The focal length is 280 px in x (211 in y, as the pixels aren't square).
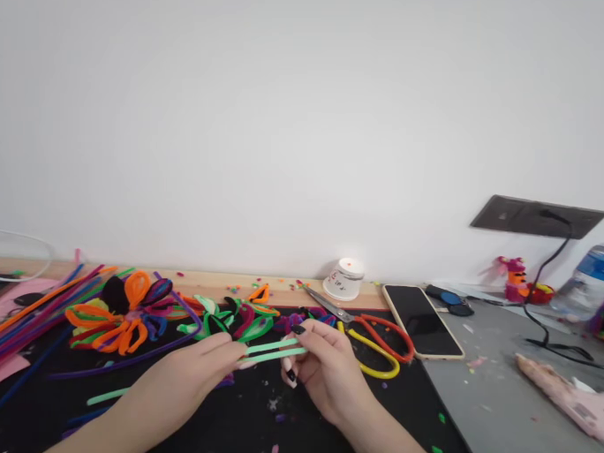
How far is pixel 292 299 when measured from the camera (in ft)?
1.627

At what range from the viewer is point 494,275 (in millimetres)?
613

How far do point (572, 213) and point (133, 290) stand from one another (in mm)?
739

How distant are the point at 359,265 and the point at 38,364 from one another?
0.434m

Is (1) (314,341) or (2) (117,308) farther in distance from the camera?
(2) (117,308)

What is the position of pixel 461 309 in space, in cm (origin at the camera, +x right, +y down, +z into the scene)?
(29.0, 19.7, 53.2)

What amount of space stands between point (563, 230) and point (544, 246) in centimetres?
10.2

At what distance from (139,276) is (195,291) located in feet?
0.310

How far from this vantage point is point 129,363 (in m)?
0.349

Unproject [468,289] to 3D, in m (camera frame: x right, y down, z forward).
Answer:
(0.344, 0.169, 0.598)

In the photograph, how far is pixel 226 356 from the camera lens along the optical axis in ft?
0.930

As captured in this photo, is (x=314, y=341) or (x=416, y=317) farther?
(x=416, y=317)

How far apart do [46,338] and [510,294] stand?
2.448 feet

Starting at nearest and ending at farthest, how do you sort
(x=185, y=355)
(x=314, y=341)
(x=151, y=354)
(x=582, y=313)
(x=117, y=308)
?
(x=185, y=355)
(x=314, y=341)
(x=151, y=354)
(x=117, y=308)
(x=582, y=313)

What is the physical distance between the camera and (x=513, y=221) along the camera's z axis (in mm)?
506

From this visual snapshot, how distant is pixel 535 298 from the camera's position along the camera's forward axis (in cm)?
59.3

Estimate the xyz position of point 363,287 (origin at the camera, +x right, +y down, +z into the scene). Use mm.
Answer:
(121, 156, 574)

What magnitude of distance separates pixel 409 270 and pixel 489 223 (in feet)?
0.700

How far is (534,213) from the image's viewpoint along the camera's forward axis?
50.6 centimetres

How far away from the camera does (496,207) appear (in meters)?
0.476

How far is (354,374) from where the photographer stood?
0.983 ft

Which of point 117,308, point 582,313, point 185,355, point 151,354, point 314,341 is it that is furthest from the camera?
point 582,313

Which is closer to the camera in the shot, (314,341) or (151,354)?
(314,341)
